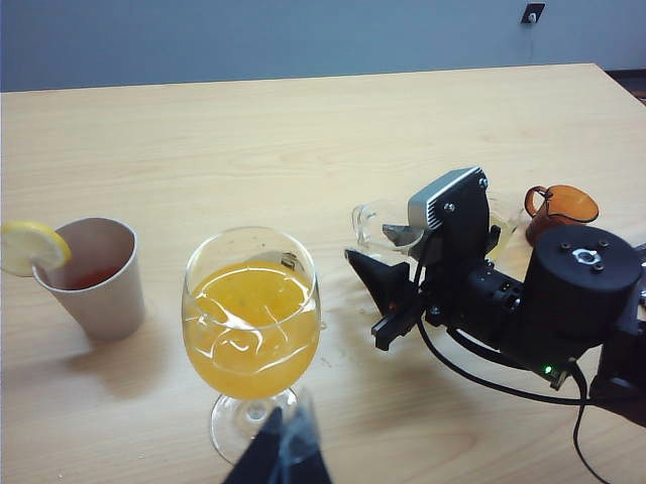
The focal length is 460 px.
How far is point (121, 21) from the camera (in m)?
1.541
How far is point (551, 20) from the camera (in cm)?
214.8
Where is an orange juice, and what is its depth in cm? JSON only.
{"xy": [249, 315], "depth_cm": 24.7}
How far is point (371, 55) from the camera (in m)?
1.965
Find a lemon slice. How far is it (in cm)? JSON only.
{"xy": [30, 242], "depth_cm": 33.6}
